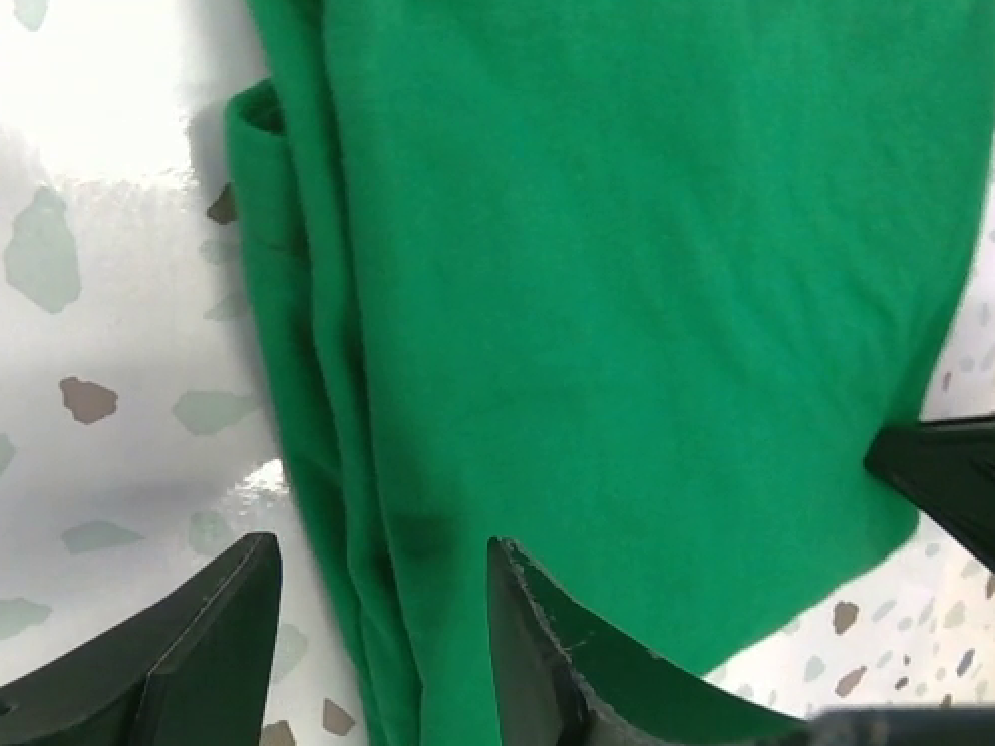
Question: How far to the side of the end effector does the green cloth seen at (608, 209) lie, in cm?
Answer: 5.0cm to the right

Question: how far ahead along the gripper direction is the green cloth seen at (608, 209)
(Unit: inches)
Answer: 2.8in

